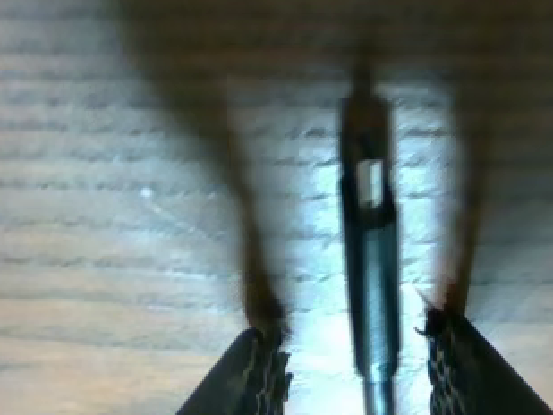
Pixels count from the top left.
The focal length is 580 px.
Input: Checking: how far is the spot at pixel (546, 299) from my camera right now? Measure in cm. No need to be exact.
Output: About 8cm.
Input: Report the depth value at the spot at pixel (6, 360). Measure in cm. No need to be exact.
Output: About 11cm.
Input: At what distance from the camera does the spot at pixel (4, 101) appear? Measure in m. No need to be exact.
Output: About 0.07m.
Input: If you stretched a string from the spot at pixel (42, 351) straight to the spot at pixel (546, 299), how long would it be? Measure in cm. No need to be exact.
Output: About 9cm.
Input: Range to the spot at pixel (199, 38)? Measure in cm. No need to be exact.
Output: About 6cm.
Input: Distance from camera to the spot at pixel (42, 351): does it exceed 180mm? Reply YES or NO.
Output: NO.
